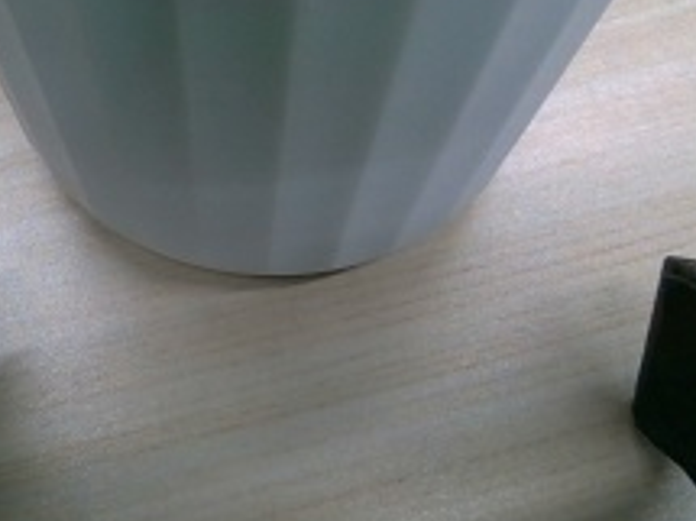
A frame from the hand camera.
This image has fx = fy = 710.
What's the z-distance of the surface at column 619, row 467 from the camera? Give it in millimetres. Approximately 102 millimetres.
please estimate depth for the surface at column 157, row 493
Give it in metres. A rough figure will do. Somewhere near 0.09 metres.
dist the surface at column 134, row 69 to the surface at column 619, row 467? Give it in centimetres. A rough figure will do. It comes to 8 centimetres.
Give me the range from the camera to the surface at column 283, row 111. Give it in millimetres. That's 67 millimetres.
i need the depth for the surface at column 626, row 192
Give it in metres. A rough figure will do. Roughly 0.12 metres from the viewpoint.
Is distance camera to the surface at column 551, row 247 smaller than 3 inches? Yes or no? No
